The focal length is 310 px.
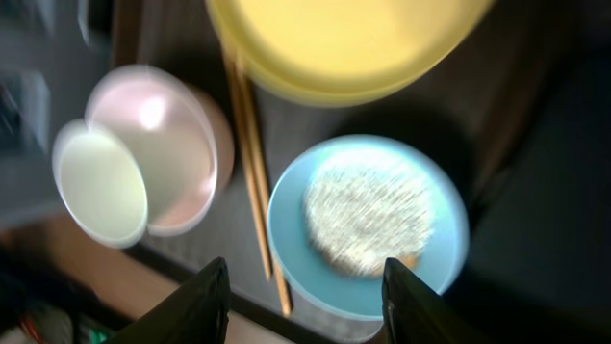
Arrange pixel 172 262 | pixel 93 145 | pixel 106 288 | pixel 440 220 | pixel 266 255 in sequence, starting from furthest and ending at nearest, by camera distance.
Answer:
pixel 106 288
pixel 172 262
pixel 266 255
pixel 440 220
pixel 93 145

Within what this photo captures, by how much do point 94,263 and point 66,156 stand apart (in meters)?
0.21

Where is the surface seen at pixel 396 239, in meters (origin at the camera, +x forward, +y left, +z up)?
(0.231, -0.067, -0.050)

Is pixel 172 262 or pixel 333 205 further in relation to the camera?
pixel 172 262

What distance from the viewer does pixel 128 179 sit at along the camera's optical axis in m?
0.20

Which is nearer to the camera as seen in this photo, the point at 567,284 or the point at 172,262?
the point at 567,284

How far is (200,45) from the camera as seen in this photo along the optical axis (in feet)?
0.80

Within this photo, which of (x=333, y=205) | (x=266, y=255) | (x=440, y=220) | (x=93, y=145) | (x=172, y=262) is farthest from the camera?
(x=172, y=262)

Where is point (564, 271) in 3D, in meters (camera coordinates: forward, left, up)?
(0.210, -0.174, -0.067)

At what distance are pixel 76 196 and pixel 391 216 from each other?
0.22 m

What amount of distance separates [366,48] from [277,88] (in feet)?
0.22

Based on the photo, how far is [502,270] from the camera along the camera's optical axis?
222mm

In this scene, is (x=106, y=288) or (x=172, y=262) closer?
(x=172, y=262)

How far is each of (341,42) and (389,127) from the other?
67 millimetres

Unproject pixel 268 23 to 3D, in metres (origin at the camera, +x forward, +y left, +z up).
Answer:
(0.223, 0.026, 0.106)

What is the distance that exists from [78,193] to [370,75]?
210 mm

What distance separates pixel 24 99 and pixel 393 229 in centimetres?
28.4

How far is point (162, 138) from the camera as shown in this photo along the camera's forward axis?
8.51 inches

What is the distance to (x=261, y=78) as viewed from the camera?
0.779 feet

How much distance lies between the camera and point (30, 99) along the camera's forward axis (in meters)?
0.23

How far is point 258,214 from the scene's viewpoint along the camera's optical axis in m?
0.26

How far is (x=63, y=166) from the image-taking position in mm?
197

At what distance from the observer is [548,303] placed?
0.22 meters
